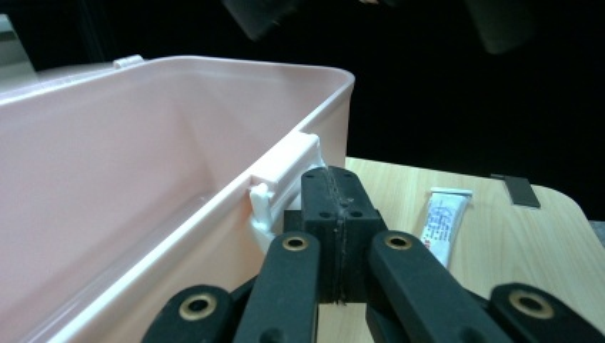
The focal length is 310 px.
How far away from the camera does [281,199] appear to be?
0.085 metres

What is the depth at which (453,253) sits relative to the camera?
0.236 m

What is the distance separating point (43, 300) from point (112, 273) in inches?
1.64

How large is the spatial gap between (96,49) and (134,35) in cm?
13.9

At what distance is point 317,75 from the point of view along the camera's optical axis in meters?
0.198

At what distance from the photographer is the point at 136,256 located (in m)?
0.240

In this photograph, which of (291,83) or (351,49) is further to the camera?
(351,49)

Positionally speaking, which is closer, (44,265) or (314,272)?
(314,272)

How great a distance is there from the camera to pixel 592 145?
0.686 metres

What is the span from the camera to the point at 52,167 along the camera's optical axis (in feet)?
0.593

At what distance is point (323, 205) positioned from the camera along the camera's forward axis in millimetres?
81

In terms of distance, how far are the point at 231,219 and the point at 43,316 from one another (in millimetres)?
199

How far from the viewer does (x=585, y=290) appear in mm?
204

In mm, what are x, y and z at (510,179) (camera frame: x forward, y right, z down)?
(310, 209, 8)

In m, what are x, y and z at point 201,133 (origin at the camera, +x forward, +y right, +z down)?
(0.273, -0.088, -0.033)

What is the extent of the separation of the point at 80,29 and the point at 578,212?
138.5cm

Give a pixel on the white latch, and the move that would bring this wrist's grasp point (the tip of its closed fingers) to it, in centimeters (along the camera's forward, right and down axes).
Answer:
(281,183), offset (-3.1, -1.5, -0.4)

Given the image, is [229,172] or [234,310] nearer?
[234,310]
